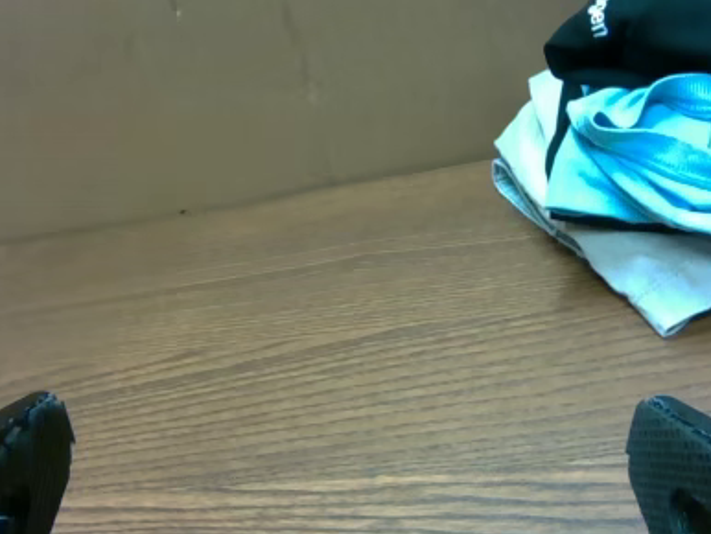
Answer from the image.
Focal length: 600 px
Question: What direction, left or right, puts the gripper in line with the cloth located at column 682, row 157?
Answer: right

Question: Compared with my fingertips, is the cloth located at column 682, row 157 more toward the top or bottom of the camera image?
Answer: top

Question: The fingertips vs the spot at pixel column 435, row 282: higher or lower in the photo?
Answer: lower

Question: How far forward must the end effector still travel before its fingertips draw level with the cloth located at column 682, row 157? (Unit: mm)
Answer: 233

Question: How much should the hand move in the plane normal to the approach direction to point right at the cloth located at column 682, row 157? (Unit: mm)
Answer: 179 to the right, 38 down

